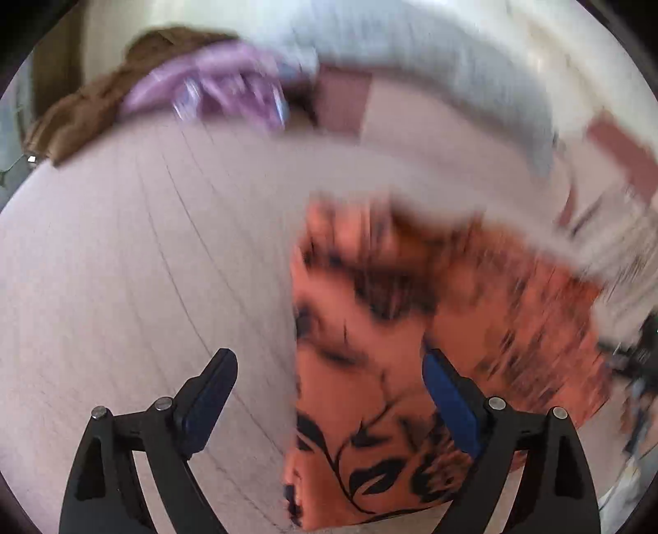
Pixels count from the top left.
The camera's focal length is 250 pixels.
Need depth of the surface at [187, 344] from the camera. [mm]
Approximately 146 millimetres.

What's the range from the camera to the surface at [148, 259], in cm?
17.3 centimetres from the camera.

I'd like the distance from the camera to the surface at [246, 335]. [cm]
16.3 centimetres.

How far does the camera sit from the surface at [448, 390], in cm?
The camera is 8.2 centimetres from the surface at [448, 390].

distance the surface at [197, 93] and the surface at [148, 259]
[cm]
About 29.9 centimetres, straight-line.

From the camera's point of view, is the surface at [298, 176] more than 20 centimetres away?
yes

